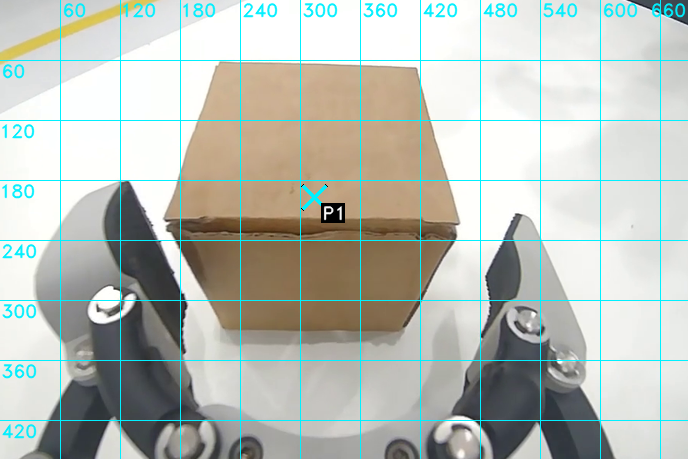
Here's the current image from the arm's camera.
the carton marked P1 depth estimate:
4.2 inches
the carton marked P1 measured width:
3.2 inches
